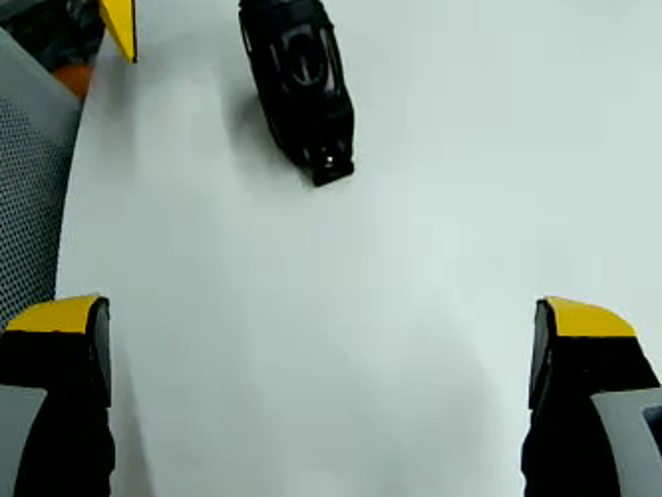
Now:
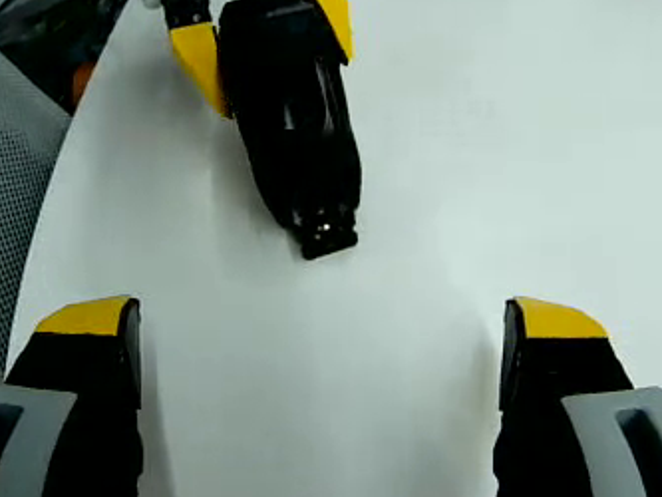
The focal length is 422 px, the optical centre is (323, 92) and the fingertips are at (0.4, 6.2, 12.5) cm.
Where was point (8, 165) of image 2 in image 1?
[29, 149]
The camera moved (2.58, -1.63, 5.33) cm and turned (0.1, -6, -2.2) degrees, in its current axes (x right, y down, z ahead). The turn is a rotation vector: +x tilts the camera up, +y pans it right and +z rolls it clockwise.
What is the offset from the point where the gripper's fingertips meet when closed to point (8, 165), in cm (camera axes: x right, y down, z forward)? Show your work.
Match in image 1: (29, 149)
Lens distortion: too large to triangulate
Estimated depth ≈ 24.1 cm
Right of the camera ≈ -22.8 cm
Down from the camera ≈ 5.4 cm
From the fingertips = (right, down, depth) - fingertips = (-22.8, 5.4, 24.1) - (0.4, 6.2, 12.5) = (-23.2, -0.8, 11.6) cm
Between the fingers? no
